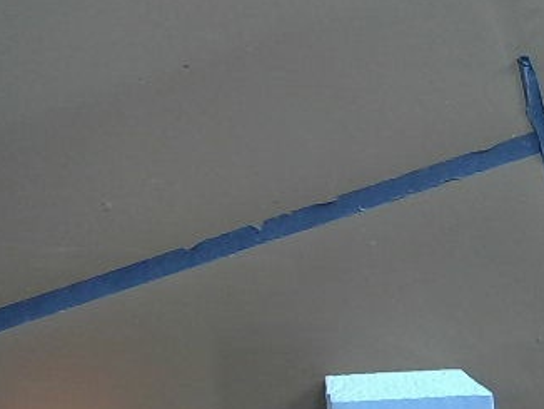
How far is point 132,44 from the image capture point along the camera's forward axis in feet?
1.141

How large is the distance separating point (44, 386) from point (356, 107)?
182 millimetres

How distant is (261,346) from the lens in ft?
1.110

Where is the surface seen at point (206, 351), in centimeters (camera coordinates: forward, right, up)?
(33.9, -2.8, -6.4)

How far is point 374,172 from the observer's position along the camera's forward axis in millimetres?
341

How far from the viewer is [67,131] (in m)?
0.347

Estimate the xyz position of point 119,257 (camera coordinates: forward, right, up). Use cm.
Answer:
(34.3, -6.6, -2.3)

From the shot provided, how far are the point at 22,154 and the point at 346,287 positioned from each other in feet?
0.504

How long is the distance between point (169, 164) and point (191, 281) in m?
0.052

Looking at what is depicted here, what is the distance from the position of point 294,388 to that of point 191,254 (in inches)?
2.89

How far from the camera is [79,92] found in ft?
1.140

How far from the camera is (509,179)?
1.110ft

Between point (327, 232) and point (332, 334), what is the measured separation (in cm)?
4.4

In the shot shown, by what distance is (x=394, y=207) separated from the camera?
0.339 meters

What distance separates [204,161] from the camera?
1.128 feet

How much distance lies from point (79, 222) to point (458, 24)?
18.9 cm

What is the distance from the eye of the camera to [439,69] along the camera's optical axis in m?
0.342

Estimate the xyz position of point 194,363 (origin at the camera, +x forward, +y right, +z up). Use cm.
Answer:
(33.9, -3.3, -6.9)
